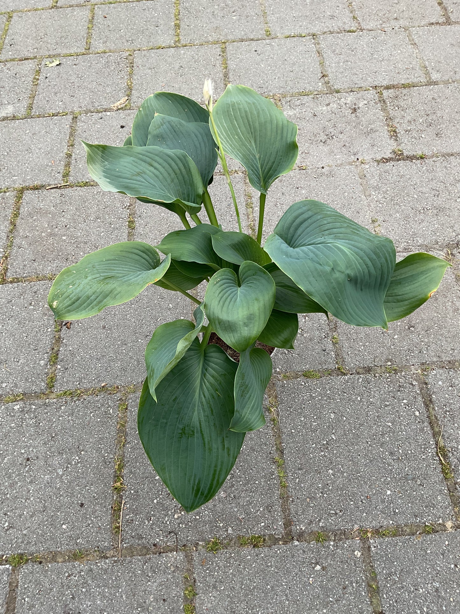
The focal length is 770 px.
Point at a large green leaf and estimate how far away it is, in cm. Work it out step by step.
Location: (192, 425)
Edge pixels: (185, 509), (197, 340)
Apparent span = √((197 - 185)² + (509 - 340)²) = 169 px
Physical span ≈ 18.6 cm
Depth = focal length · physical span / apparent span = 770 · 18.6 / 169 = 84.7 cm
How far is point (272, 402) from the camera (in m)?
1.032
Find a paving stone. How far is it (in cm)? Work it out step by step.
Location: (348, 460)
Edge pixels: (276, 387), (444, 520)
Apparent span = √((444 - 276)² + (520 - 387)²) = 214 px
Physical span ≈ 27.5 cm
Depth = focal length · physical span / apparent span = 770 · 27.5 / 214 = 98.9 cm
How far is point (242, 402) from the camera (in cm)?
79.9
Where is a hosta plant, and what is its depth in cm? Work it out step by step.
Location: (230, 272)
Edge pixels: (208, 499), (236, 88)
Apparent span = √((236 - 208)² + (499 - 88)²) = 412 px
Physical span ≈ 45.0 cm
Depth = focal length · physical span / apparent span = 770 · 45.0 / 412 = 84.1 cm
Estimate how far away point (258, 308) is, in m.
0.764
